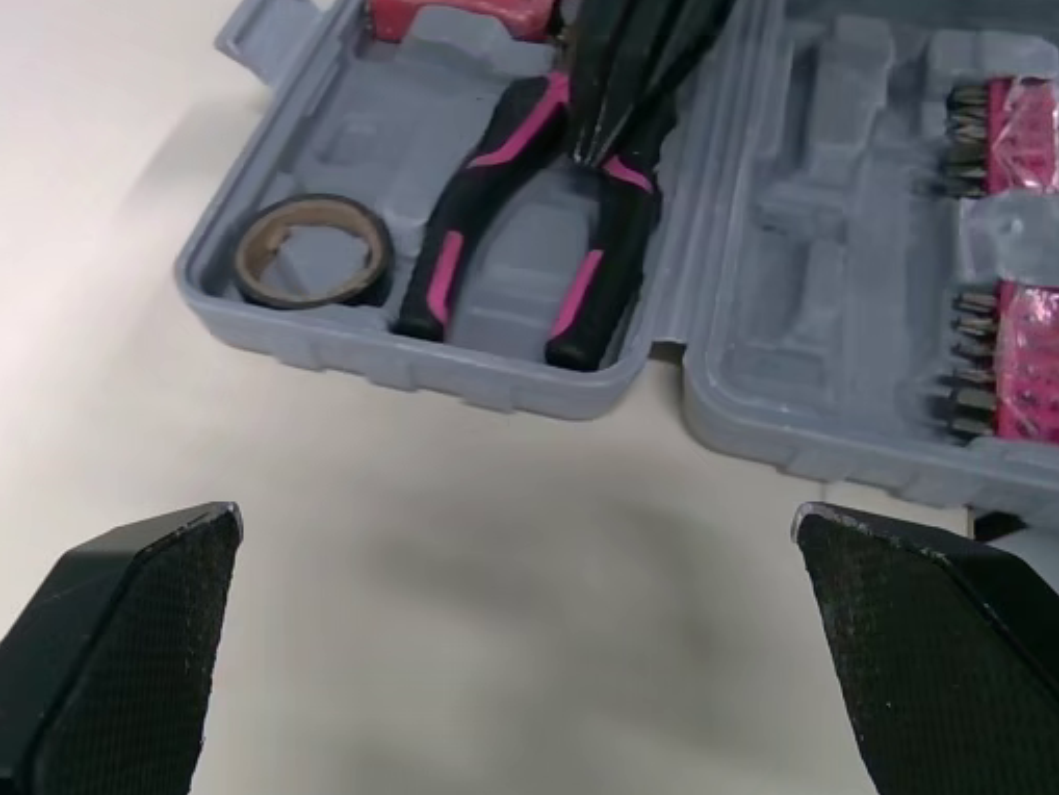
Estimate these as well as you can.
1. how far is the tape roll seen at (261, 240) from the tool case seen at (810, 261) in real life
No need to be exact.
Approx. 0.14m
2. So how far away from us is the tool case seen at (810, 261) in this picture? No need to be exact.
Approx. 0.21m
3. Verify: width of the tape roll seen at (261, 240) > 0.02m? Reply YES or NO.
YES
4. From this vantage point, how far off is the tape roll seen at (261, 240)? No need to be exact.
Approx. 0.22m
